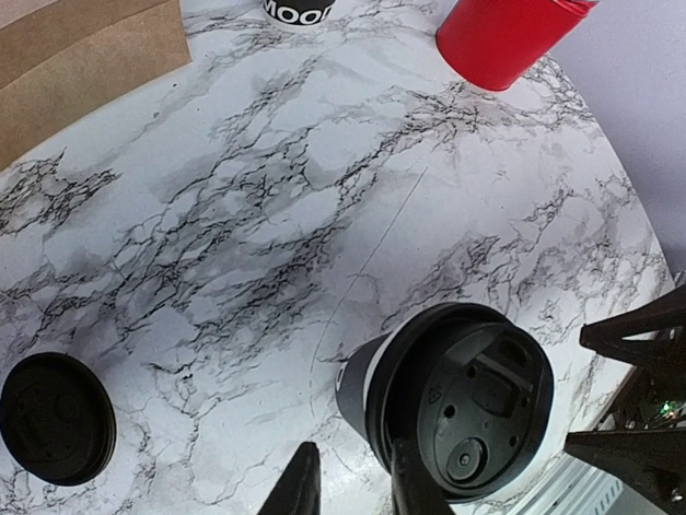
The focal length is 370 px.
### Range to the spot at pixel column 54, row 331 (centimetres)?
Maybe 19.1 cm.

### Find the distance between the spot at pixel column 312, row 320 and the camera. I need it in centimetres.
The depth is 24.1 cm.

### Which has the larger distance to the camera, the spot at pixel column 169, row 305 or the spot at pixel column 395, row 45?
The farther one is the spot at pixel column 395, row 45.

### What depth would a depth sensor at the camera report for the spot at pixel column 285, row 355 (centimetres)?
The spot at pixel column 285, row 355 sits about 23.0 cm away.

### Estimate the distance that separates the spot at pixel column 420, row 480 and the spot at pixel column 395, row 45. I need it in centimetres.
Somewhere around 37.3 cm.

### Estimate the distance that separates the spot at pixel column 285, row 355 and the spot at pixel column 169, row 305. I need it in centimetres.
Estimated: 8.2 cm.

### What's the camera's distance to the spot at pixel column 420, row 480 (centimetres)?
Looks like 6.9 cm.

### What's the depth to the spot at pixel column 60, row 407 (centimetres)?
About 16.7 cm.

